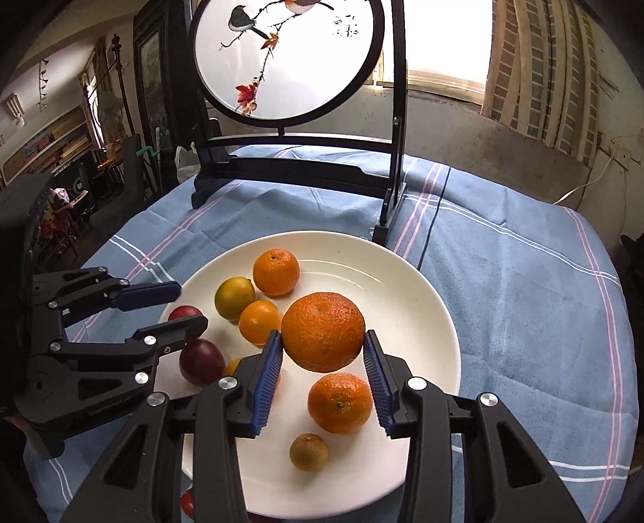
Let's figure out how wide the orange at pixel (323,326) is. Tell me briefly.
Answer:
The orange at pixel (323,326): about 39mm.
How far is the white plate from me, looking through this camera? Answer in a sentence.
Answer:
The camera is 215mm from the white plate.
Range to the red fruit at pixel (202,364)? Tell me briefly.
Answer:
Approximately 158mm.
What's the distance to the orange at pixel (323,326) from the camera position? Answer in a sentence.
Answer:
The depth is 108mm.
